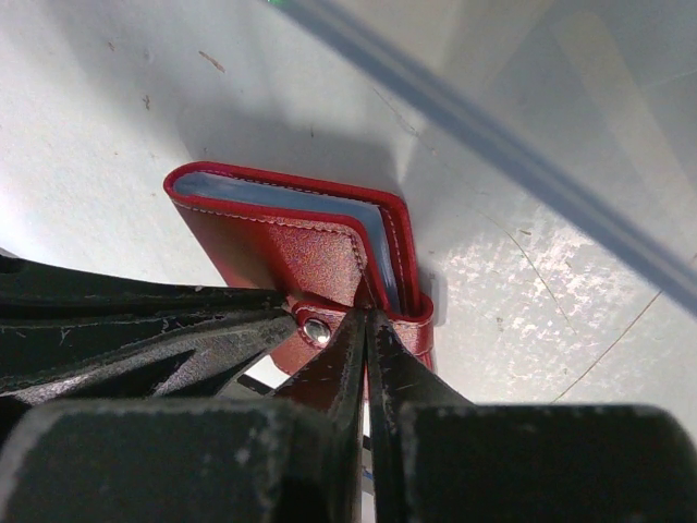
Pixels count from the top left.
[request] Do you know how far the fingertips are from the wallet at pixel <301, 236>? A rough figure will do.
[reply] 3 cm
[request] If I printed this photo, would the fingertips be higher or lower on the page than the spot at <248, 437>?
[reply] higher
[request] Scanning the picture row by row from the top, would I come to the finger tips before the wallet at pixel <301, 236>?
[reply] no
